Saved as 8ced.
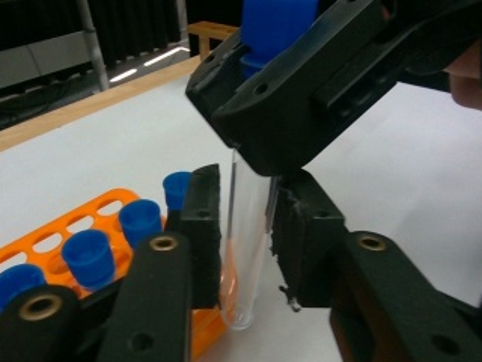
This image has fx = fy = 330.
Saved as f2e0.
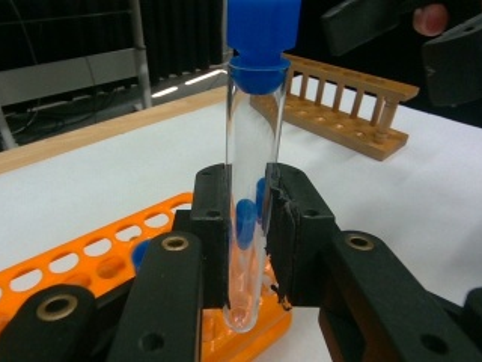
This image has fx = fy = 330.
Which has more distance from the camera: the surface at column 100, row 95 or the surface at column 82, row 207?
surface at column 100, row 95
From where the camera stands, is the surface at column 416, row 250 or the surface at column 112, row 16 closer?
surface at column 416, row 250
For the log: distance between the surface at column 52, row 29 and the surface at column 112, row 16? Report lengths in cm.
38.3
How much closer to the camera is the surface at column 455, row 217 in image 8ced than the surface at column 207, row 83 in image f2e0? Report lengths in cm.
216.3
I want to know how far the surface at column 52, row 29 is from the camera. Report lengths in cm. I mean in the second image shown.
167.8
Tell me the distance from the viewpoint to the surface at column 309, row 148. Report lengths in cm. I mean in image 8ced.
7.6
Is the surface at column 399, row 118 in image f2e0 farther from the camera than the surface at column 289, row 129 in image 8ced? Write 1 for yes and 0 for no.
1
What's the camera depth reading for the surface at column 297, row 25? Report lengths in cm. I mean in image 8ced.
7.3
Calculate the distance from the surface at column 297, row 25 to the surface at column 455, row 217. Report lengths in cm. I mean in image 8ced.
28.5
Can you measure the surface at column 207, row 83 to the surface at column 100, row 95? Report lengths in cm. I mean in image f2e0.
77.6
